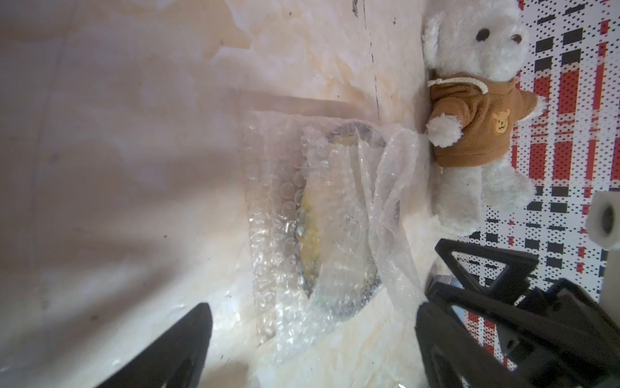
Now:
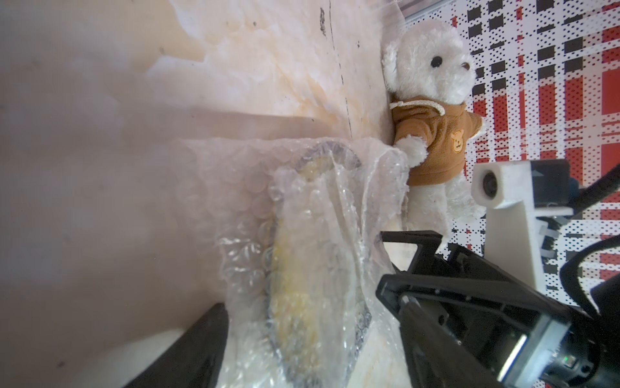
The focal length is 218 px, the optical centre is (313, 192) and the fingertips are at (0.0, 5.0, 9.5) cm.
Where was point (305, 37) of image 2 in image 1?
[336, 20]
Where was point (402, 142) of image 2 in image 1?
[435, 121]
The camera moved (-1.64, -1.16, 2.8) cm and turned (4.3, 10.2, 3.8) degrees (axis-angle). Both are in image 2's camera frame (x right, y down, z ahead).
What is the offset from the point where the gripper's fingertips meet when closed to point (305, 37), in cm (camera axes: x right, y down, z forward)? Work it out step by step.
In image 1: (336, 20)
Lens distortion: small
Corrected for the turn = (336, 20) rotated by (-4.3, -10.2, -3.8) degrees = (287, 45)
Shift in x = 287 - 305 = -18 px
Pixels from centre = 287 - 313 = -26 px
Depth = (focal length × move right - pixels from centre × move ahead) / shift = (218 × (-1.64) - (-26) × 2.8) / (-18) = (-357.52 - (-72.8)) / (-18) = -284.72 / (-18) = 15.8 cm
Right of the camera ≈ -0.5 cm
Down from the camera ≈ -10.5 cm
From the fingertips = (right, down, depth) - fingertips = (-0.5, -10.5, 15.8) - (0.0, 5.0, 9.5) = (-0.5, -15.5, 6.3) cm
Would the fingertips close on that exact spot? no
